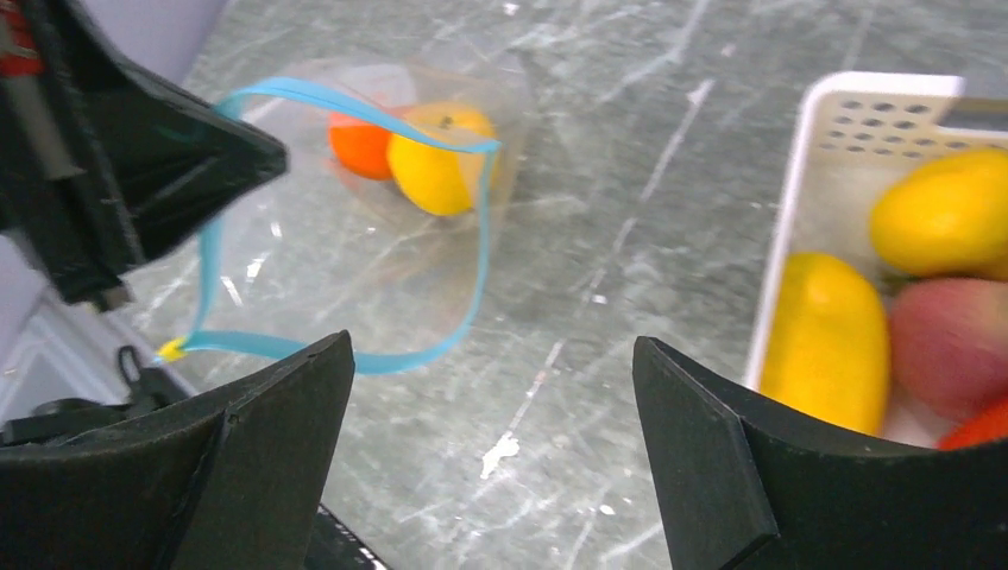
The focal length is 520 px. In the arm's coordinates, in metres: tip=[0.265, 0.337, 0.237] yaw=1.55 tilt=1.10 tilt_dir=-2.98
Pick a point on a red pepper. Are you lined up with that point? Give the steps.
Red pepper: at (984, 428)
Spot straight below the gripper: (619, 370)
Offset right in the image ≈ 0.172 m
Offset up in the image ≈ -0.029 m
Image right, in the arm's axes = (cos(yaw), sin(yaw)) = (cos(1.55), sin(1.55)) = (0.021, 1.000)
Image up, in the arm's axes = (-sin(yaw), cos(yaw)) = (-1.000, 0.021)
Move = offset right · image right + offset up · image up = 0.172 · (0.021, 1.000) + (-0.029) · (-1.000, 0.021) = (0.033, 0.171) m
Target = tip + move = (0.265, 0.337) + (0.033, 0.171) = (0.298, 0.508) m
Length of the move = √(0.033² + 0.171²) = 0.174 m
Lined up (within 0.02 m)? 0.174 ≥ 0.02, so no
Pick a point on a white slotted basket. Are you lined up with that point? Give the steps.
White slotted basket: at (869, 131)
Spot straight below the gripper: (619, 370)
Offset right in the image ≈ 0.153 m
Offset up in the image ≈ 0.130 m
Image right, in the arm's axes = (cos(yaw), sin(yaw)) = (cos(1.55), sin(1.55)) = (0.021, 1.000)
Image up, in the arm's axes = (-sin(yaw), cos(yaw)) = (-1.000, 0.021)
Move = offset right · image right + offset up · image up = 0.153 · (0.021, 1.000) + 0.130 · (-1.000, 0.021) = (-0.127, 0.156) m
Target = tip + move = (0.265, 0.337) + (-0.127, 0.156) = (0.138, 0.493) m
Length of the move = √((-0.127)² + 0.156²) = 0.201 m
Lined up (within 0.02 m)? 0.201 ≥ 0.02, so no
